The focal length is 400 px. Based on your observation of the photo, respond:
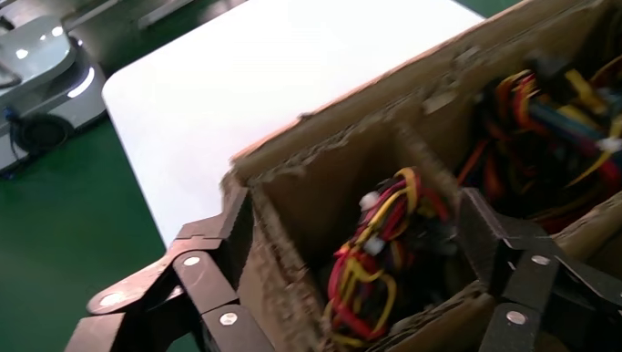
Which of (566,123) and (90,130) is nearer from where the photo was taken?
(566,123)

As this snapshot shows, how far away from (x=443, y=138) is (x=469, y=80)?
0.123 feet

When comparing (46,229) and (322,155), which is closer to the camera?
(322,155)

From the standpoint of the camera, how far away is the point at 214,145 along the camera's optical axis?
0.595 metres

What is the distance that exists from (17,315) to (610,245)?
62.19 inches

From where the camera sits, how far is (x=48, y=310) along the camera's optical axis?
4.154 ft

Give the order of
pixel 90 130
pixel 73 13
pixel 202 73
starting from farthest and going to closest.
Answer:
pixel 73 13, pixel 90 130, pixel 202 73

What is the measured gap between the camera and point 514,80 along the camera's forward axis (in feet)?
0.658

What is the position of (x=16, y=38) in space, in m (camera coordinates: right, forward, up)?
(-1.119, 1.569, 0.522)

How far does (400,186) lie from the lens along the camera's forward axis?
166mm

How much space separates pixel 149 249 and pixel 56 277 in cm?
32.4

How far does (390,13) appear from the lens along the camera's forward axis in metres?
0.676

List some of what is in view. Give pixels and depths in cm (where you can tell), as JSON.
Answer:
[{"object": "power supply", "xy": [378, 256]}, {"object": "box wall", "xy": [268, 265], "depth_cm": 16.7}]

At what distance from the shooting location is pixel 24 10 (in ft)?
7.267

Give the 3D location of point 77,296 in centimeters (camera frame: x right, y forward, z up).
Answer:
(-73.5, 127.1, -38.2)

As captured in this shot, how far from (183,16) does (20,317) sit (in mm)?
1387

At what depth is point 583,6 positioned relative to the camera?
0.217 m

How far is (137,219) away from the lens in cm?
138.4
